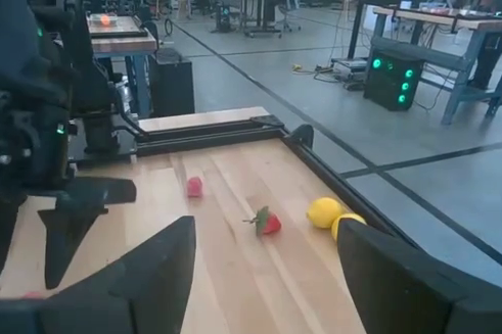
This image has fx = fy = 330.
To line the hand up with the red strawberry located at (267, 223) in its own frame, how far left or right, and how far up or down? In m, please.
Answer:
The sideways and vertical offset from the gripper's axis to the red strawberry located at (267, 223) is 0.027 metres to the right and 0.155 metres down.
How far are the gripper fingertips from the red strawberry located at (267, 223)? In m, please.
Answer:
The Euclidean distance from the gripper fingertips to the red strawberry located at (267, 223) is 0.351 metres.
